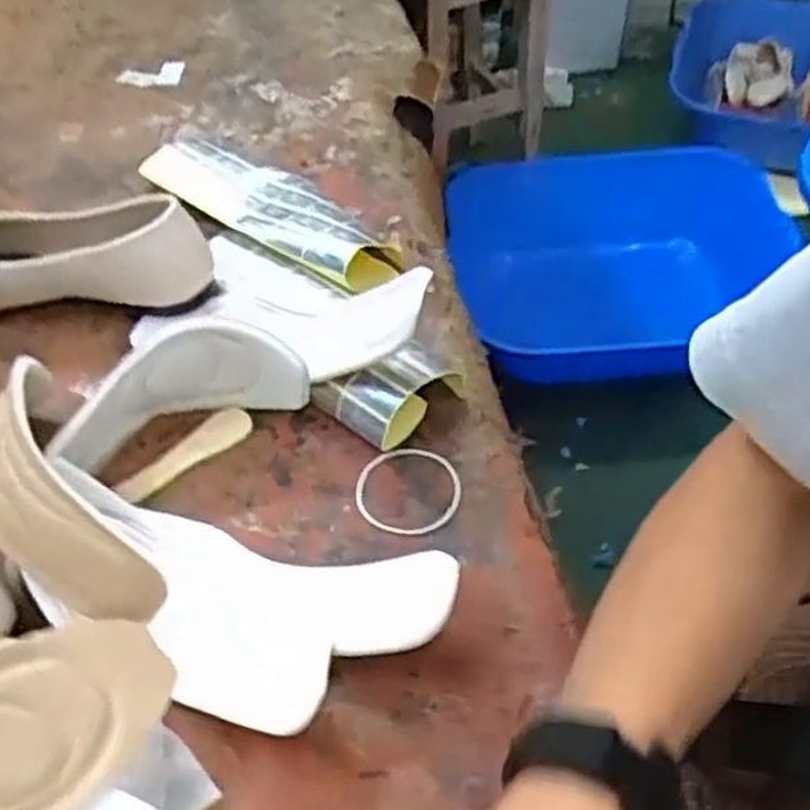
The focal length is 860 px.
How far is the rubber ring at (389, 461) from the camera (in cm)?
53.2
